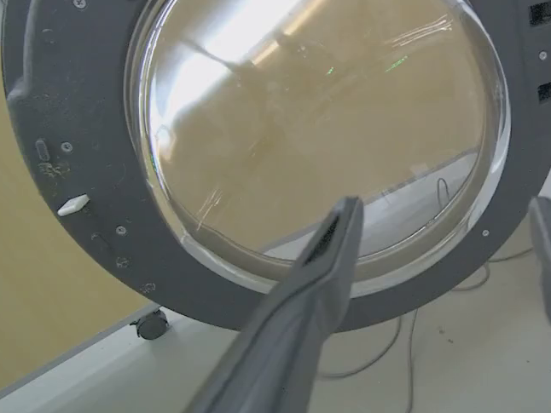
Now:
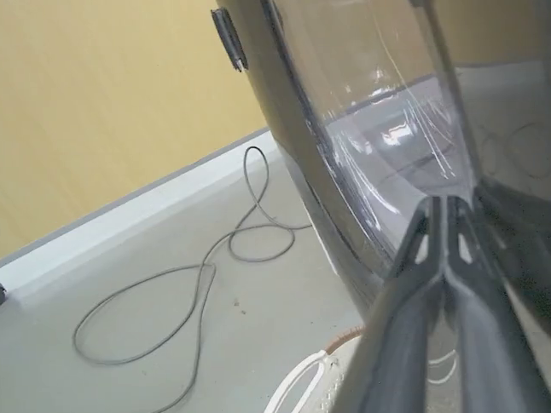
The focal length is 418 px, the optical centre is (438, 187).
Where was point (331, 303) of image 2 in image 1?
[547, 346]
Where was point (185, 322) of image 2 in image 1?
[394, 344]
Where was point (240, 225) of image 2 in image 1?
hidden
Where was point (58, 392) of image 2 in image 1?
hidden
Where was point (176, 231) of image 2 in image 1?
hidden
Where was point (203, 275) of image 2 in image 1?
hidden
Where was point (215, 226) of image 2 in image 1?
hidden
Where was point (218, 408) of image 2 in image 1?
out of view
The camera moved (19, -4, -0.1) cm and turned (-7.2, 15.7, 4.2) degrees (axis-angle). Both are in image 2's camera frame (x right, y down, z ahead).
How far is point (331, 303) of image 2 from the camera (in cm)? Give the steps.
In image 1: (547, 346)
Lens distortion: small
Corrected for the turn = (547, 346) rotated by (7.2, -15.7, -4.2) degrees = (437, 280)
Shift in x = 437 − 331 = 106 px
Pixels from centre = 437 − 438 = -1 px
Depth = (focal length × move right − pixels from centre × move ahead) ÷ shift = (418 × 19 − (-1) × (-0.1)) ÷ 106 = (7942 − 0.1) ÷ 106 = 7941.9 ÷ 106 = 74.9 cm
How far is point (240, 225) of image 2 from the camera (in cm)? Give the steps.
In image 1: hidden, so can't triangulate
Depth by eye ≈ 95.6 cm
